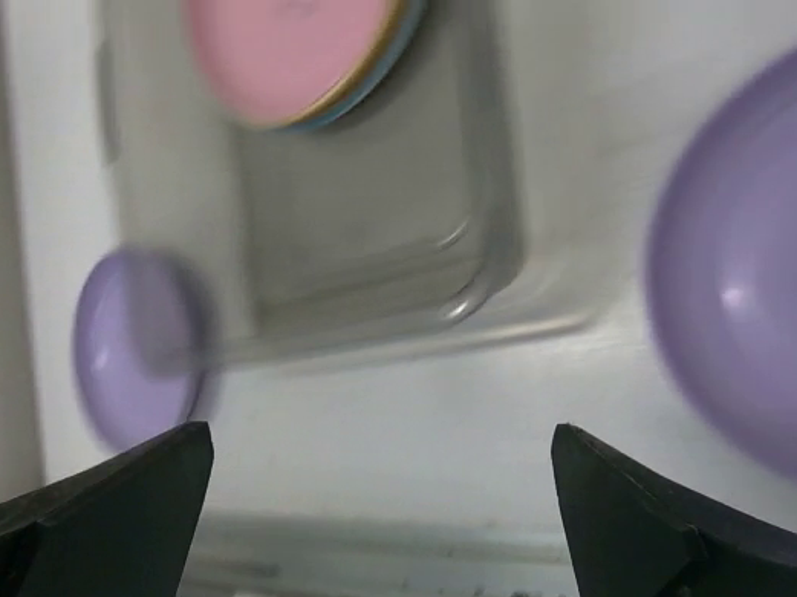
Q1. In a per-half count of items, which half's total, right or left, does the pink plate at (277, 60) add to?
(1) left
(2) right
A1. 1

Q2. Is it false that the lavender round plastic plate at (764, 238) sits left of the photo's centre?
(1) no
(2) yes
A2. 2

